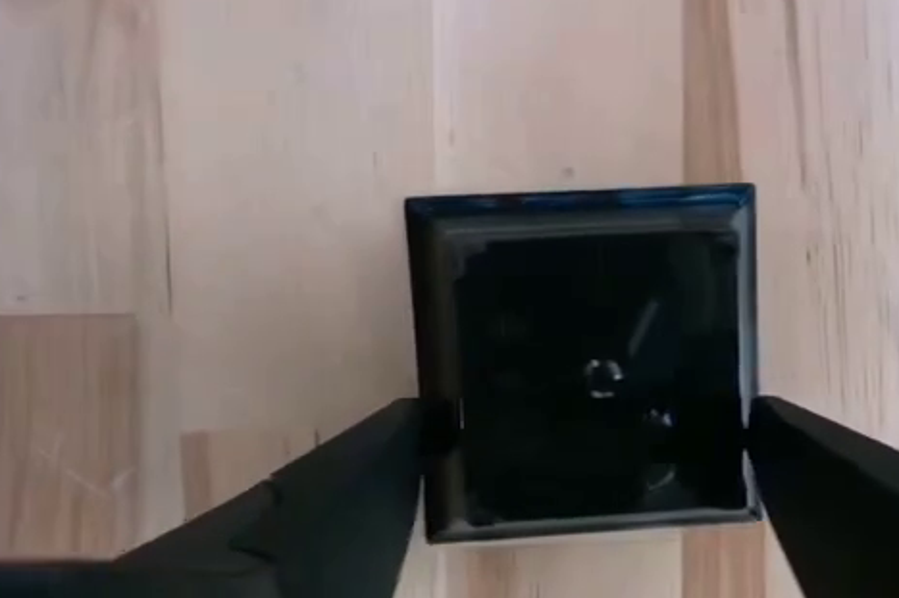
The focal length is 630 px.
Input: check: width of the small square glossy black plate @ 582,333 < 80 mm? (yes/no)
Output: Yes.
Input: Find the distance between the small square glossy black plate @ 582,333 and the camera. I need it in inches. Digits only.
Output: 3.9
